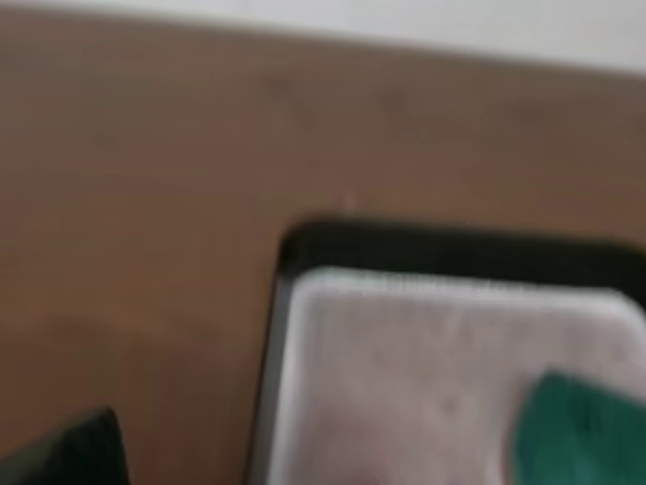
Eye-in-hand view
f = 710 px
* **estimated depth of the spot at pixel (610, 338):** 32 centimeters
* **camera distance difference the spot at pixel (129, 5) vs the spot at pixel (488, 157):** 12 centimeters
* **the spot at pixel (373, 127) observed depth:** 48 centimeters
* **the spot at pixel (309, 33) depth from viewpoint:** 59 centimeters
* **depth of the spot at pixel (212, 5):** 58 centimeters
